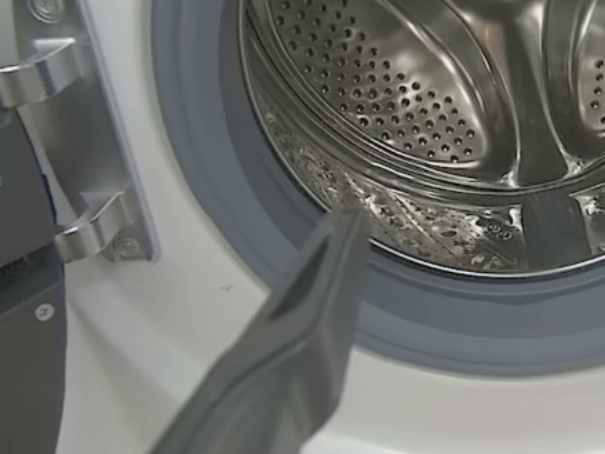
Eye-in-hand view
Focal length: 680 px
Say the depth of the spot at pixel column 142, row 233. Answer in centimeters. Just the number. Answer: 38.8
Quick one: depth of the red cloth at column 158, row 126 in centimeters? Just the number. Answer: No red cloth in this image
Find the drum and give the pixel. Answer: column 505, row 26
